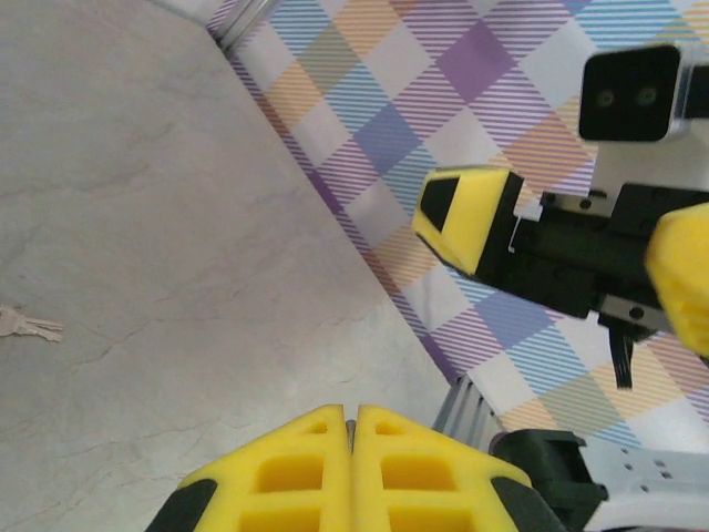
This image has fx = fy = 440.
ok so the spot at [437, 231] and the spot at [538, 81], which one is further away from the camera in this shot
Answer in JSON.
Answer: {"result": "spot at [538, 81]"}
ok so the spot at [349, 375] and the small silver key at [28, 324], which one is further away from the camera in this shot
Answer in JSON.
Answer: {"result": "spot at [349, 375]"}
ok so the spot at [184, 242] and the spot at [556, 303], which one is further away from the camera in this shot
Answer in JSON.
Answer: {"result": "spot at [184, 242]"}
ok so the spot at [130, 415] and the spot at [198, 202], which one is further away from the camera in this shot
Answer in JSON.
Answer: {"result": "spot at [198, 202]"}
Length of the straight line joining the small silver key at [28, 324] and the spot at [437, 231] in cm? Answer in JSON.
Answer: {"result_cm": 23.5}
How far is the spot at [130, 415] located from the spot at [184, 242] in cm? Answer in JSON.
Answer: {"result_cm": 16.9}
